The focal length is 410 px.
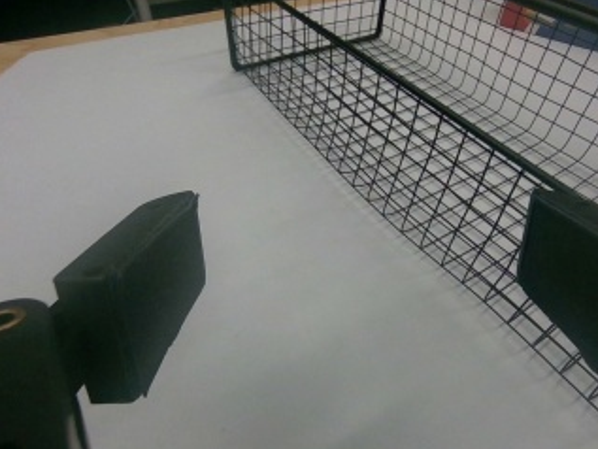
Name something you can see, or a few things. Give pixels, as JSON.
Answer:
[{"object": "basket wall", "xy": [427, 159]}]

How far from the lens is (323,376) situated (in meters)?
0.160

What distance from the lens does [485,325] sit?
175 mm

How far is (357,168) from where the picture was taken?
24.8 cm

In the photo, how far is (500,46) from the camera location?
1.257ft

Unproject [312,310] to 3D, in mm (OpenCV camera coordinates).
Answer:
(6, 38, 181)

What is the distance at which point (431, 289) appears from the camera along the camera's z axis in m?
0.188

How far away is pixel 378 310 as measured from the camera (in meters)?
0.181

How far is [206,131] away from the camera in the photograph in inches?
10.93

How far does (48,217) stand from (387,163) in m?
0.191

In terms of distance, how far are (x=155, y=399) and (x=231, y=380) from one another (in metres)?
0.027

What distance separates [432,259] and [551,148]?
0.146 m

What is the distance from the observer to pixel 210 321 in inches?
7.01

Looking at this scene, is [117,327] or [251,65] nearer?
[117,327]

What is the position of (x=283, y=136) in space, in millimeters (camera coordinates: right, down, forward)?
(-9, -58, 275)

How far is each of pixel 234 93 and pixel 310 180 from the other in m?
0.114

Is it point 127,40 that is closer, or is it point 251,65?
point 251,65

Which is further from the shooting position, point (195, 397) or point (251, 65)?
point (251, 65)
